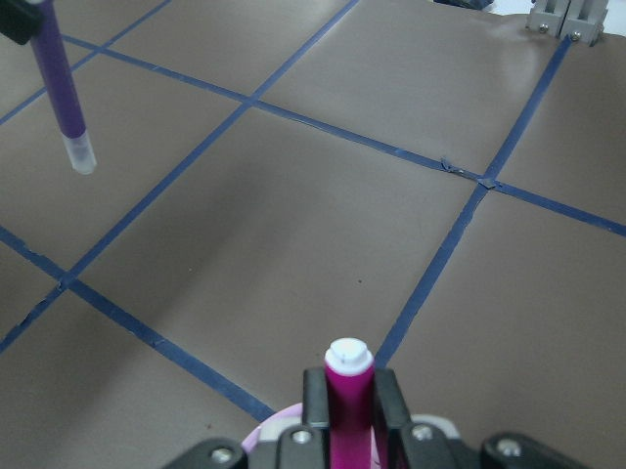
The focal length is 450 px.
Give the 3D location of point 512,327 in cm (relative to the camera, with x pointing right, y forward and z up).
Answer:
(12.5, 29.2, -6.2)

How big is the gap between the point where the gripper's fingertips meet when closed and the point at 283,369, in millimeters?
143

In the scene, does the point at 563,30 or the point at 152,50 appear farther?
the point at 152,50

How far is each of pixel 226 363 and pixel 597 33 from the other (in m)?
0.459

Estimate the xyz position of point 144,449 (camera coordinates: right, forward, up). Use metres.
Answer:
(-0.107, 0.276, -0.134)

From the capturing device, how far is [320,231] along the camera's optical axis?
0.356 meters

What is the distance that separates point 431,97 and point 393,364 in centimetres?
26.5

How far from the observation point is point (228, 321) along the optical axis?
31.9 centimetres

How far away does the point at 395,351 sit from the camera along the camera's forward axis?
0.961ft

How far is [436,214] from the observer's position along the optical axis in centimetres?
35.2

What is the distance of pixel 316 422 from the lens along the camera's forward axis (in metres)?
0.122

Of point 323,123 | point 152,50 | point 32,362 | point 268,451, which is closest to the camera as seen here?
point 268,451

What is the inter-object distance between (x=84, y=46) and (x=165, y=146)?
248 millimetres

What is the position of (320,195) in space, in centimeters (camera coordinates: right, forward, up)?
(0.1, 37.8, 3.0)

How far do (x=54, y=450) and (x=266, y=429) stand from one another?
16.9 cm

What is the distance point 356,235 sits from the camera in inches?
13.77

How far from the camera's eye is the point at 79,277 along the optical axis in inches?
14.11

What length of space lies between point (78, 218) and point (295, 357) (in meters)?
0.238

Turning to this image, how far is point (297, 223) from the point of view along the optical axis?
36.4 cm

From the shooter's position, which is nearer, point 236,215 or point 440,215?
point 440,215

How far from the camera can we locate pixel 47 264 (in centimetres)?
37.0

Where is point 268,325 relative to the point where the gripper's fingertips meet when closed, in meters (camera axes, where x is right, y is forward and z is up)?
(-0.046, 0.154, -0.005)

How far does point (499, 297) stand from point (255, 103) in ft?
0.981

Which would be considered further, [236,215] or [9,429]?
[236,215]

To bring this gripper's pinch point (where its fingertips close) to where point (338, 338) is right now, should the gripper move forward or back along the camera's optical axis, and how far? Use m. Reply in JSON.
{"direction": "forward", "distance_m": 0.143}

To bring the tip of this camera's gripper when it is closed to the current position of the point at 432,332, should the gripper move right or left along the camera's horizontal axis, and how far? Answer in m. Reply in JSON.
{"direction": "right", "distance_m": 0.064}

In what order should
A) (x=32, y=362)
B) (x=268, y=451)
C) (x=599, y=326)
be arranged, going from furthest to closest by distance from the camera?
1. (x=32, y=362)
2. (x=599, y=326)
3. (x=268, y=451)
